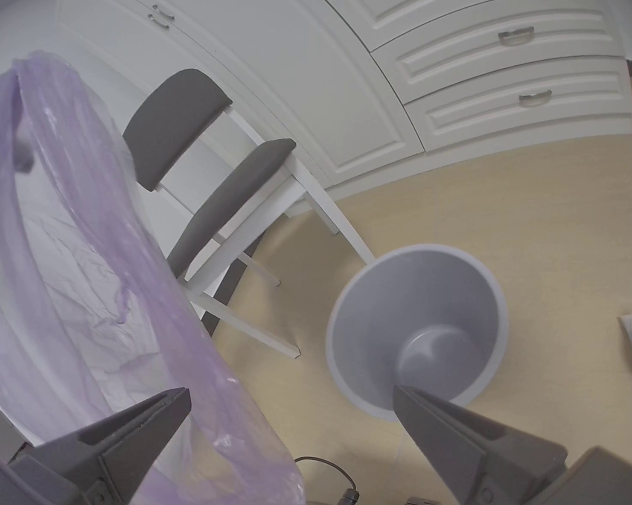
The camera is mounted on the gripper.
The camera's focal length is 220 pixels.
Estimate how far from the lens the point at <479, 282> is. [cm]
Somewhere near 23 cm.

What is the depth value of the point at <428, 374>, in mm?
Around 384 mm.

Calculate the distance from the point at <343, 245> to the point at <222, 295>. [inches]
roughly 28 in

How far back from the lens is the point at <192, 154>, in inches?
The depth is 44 in.

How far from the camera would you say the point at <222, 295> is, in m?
1.11 m.

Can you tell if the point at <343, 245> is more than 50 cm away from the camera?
Yes

